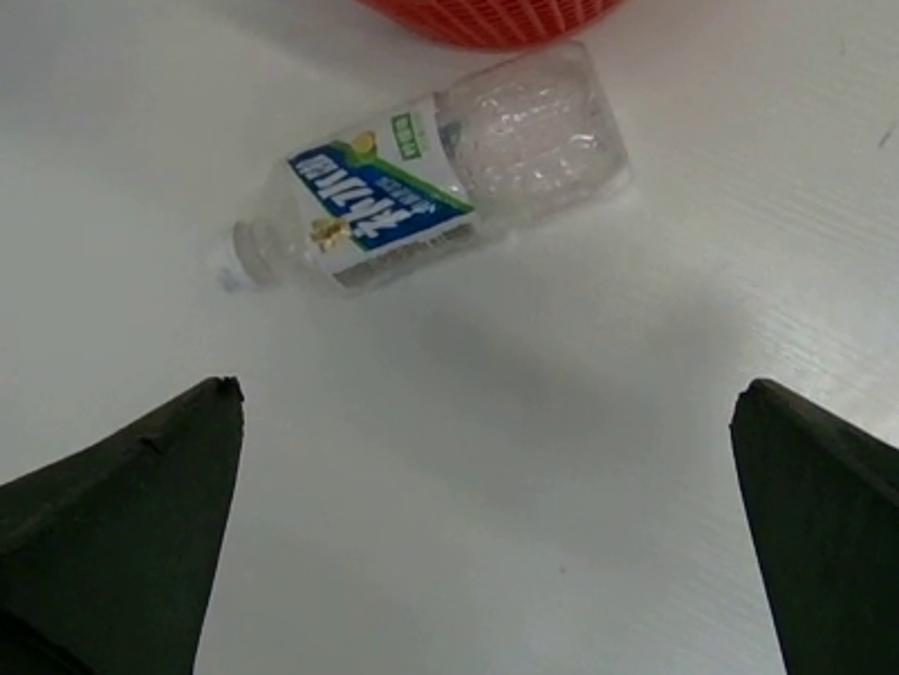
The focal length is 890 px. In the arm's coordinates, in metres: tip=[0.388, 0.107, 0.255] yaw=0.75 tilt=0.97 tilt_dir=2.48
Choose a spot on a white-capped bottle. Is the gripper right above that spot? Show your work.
White-capped bottle: at (483, 158)
Going straight down, the gripper lands at: (615, 368)
Offset right in the image ≈ -0.048 m
Offset up in the image ≈ 0.087 m
Image right, in the arm's axes = (cos(yaw), sin(yaw)) = (cos(0.75), sin(0.75)) = (0.732, 0.682)
Image up, in the arm's axes = (-sin(yaw), cos(yaw)) = (-0.682, 0.732)
Move = offset right × image right + offset up × image up = -0.048 × (0.732, 0.682) + 0.087 × (-0.682, 0.732) = (-0.094, 0.031) m
Target = tip + move = (0.388, 0.107) + (-0.094, 0.031) = (0.294, 0.138) m
Distance to move = √((-0.094)² + 0.031²) = 0.099 m
Lined up (within 0.02 m)? 0.099 ≥ 0.02, so no
